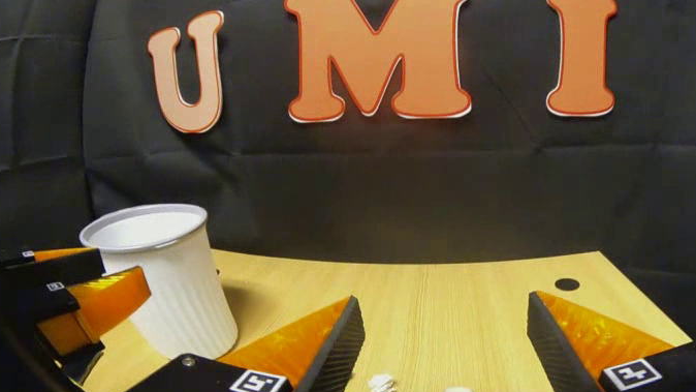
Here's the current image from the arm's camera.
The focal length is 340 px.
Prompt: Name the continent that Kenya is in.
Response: Kenya is in Africa.

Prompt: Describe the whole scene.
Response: A light wooden table stands in front of a dark cloth backdrop with large orange letters on it. A white ribbed bin with a grey rim is on the left, and small white scraps lie near the bottom edge. Black and orange gripper fingers with printed markers reach in from the sides.

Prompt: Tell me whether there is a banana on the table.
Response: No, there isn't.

Prompt: Next: depth of the spot at pixel (176,66) minus depth of the spot at pixel (482,188). Answer in millimetres.
Response: 92 mm

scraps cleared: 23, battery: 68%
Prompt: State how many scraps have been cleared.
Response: 23 scraps

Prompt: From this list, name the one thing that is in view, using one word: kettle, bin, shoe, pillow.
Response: Bin

